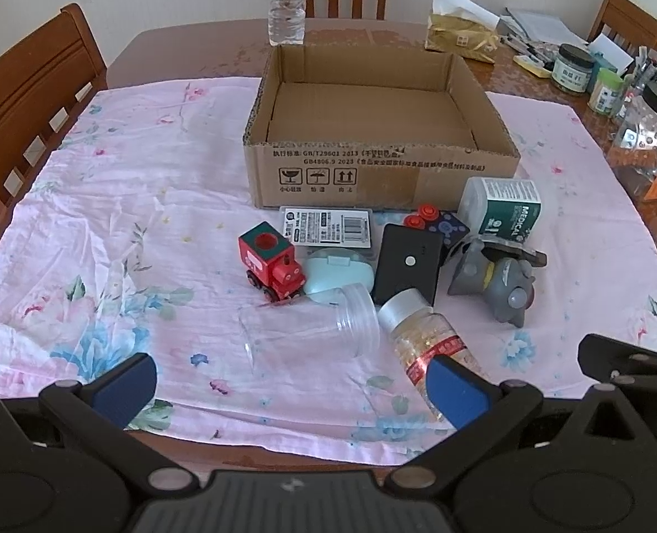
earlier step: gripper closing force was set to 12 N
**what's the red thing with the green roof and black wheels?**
a toy train

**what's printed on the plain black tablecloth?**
it's not black, it's pale pink with flowers

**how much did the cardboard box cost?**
can't tell from a photo

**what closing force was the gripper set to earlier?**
the gripper's closing force was set to 12 N.

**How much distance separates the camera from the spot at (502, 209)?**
13.1 inches.

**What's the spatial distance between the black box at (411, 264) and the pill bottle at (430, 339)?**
3.1 inches.

